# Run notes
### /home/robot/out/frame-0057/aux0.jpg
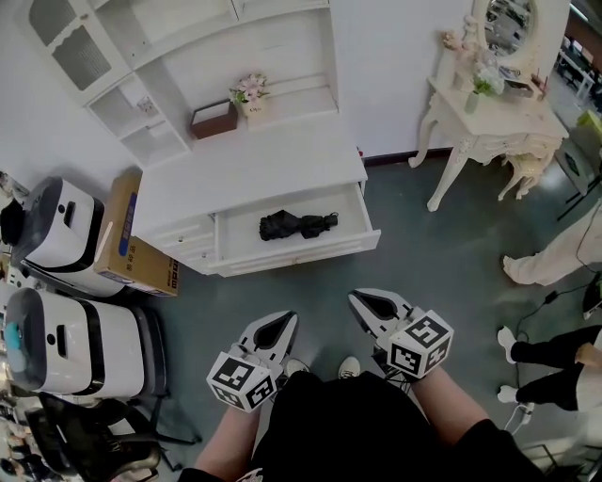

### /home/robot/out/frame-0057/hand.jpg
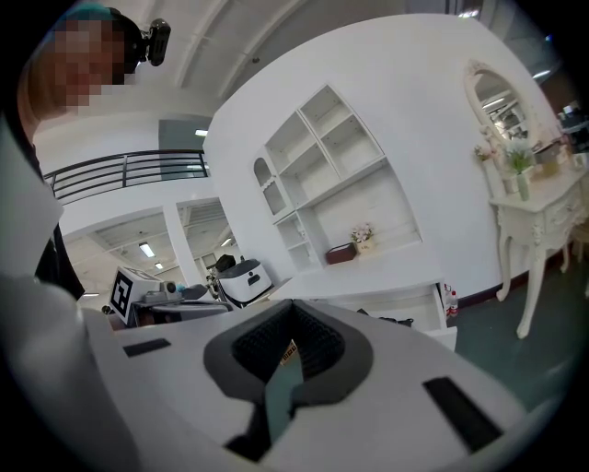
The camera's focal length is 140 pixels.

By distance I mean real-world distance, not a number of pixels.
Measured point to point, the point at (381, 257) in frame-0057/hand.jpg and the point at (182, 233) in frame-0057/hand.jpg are 8.3 feet apart.
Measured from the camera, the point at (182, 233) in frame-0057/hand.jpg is 6.0 feet away.
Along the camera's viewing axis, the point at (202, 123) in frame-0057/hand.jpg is 10.3 feet out.
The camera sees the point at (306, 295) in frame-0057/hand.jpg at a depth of 2.5 feet.
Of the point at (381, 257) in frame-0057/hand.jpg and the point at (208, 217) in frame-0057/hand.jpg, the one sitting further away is the point at (208, 217) in frame-0057/hand.jpg.
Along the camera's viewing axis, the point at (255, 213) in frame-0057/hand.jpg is 5.8 feet out.
